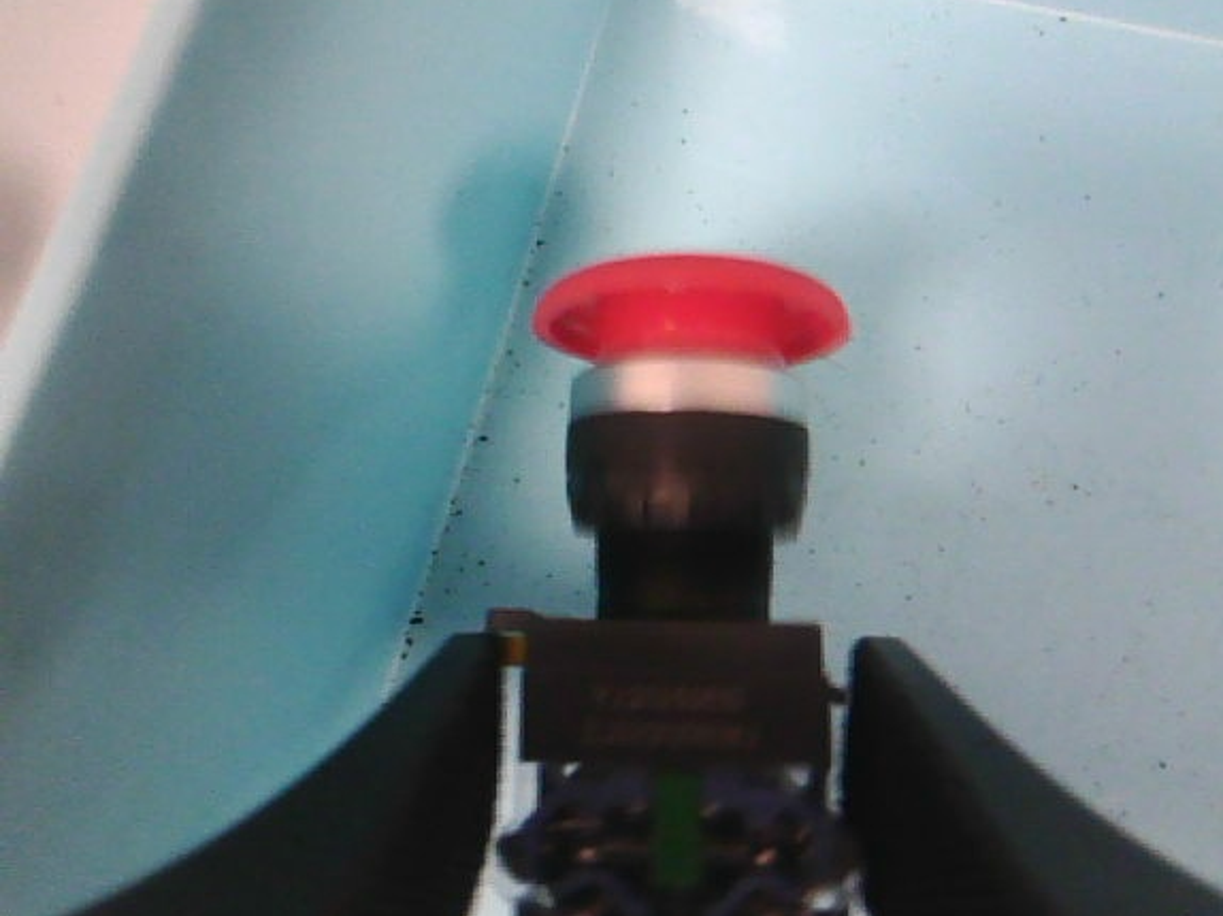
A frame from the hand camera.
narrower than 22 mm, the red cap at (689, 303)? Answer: yes
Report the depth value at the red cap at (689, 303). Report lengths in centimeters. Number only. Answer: 12
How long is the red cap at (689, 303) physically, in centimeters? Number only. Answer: 4
